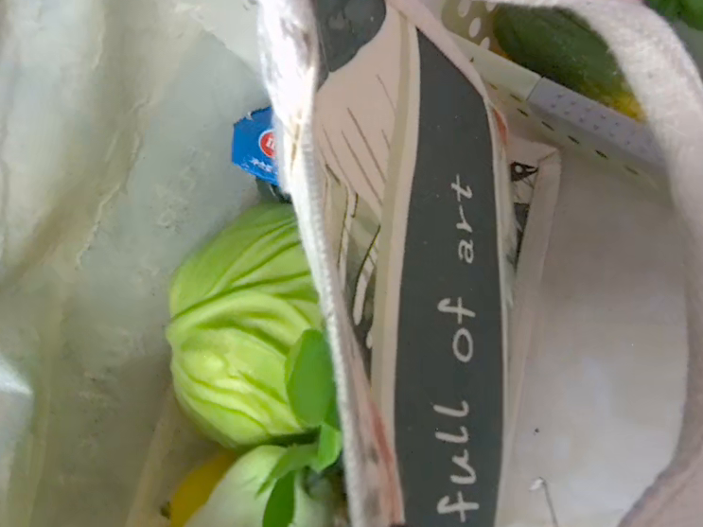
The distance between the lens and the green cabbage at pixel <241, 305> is 24.2 centimeters.
